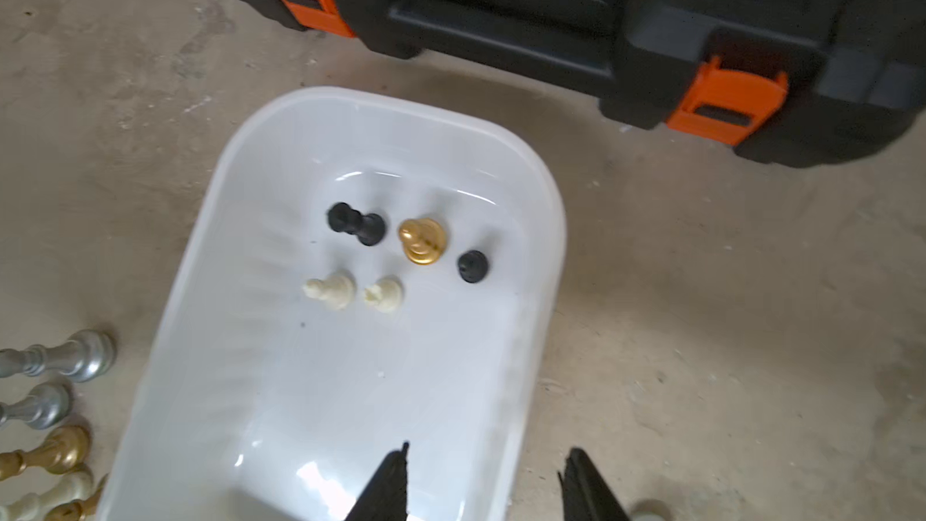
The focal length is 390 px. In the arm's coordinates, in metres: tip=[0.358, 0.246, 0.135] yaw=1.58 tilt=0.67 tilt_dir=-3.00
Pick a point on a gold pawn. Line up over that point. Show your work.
Gold pawn: pixel (421, 232)
Going straight down, the gripper lands at: (506, 396)
Offset right in the picture ≈ -0.043 m
Offset up in the picture ≈ 0.079 m
Picture right, in the arm's axes = (cos(yaw), sin(yaw)) = (cos(1.58), sin(1.58)) = (-0.009, 1.000)
Picture up, in the arm's axes = (-sin(yaw), cos(yaw)) = (-1.000, -0.009)
Move = offset right · picture right + offset up · picture up = -0.043 · (-0.009, 1.000) + 0.079 · (-1.000, -0.009) = (-0.079, -0.044) m
New position = tip + move = (0.358, 0.246) + (-0.079, -0.044) = (0.279, 0.202) m
Distance to move = √((-0.079)² + (-0.044)²) = 0.090 m
Lined up to begin with (within 0.02 m)? 0.090 ≥ 0.02, so no
